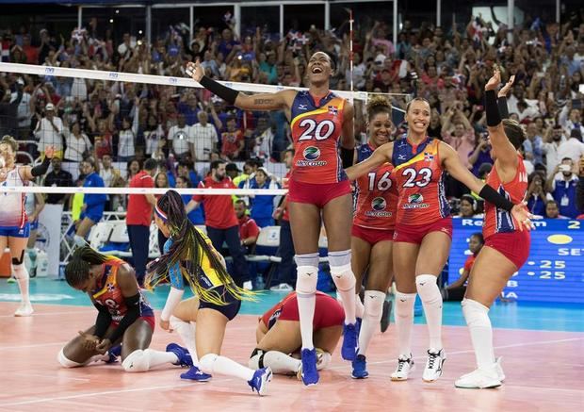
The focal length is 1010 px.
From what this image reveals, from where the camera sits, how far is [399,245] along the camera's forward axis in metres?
7.80

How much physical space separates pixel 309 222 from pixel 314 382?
119 cm

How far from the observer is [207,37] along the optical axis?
84.0ft

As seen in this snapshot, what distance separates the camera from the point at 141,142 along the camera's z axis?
19406 mm

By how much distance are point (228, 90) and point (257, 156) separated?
35.9 feet

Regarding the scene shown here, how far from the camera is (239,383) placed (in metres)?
7.65

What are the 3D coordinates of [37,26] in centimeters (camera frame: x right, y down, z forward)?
(-693, -487, 2739)

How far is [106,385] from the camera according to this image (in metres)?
7.50

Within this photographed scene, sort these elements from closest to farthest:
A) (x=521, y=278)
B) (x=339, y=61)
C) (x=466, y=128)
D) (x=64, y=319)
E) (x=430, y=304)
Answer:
(x=430, y=304) < (x=64, y=319) < (x=521, y=278) < (x=466, y=128) < (x=339, y=61)

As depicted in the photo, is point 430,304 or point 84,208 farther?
point 84,208

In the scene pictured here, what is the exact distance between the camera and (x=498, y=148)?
7480 millimetres

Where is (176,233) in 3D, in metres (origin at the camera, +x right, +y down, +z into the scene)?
(-0.89, 0.21, 7.78)

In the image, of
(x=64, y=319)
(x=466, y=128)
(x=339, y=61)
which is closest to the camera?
(x=64, y=319)

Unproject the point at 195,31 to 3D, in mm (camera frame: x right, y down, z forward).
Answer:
(-2538, -4580, 26484)

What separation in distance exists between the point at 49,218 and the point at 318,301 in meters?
12.1

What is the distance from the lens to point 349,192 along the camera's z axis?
767cm

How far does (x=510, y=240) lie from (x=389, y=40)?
1765 cm

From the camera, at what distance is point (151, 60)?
24422 millimetres

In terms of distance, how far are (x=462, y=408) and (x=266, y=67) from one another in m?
17.9

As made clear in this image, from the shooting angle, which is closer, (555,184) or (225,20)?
(555,184)

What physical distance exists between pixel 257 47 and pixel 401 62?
397 cm

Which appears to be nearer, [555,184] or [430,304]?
[430,304]

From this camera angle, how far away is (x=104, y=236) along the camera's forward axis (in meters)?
18.9
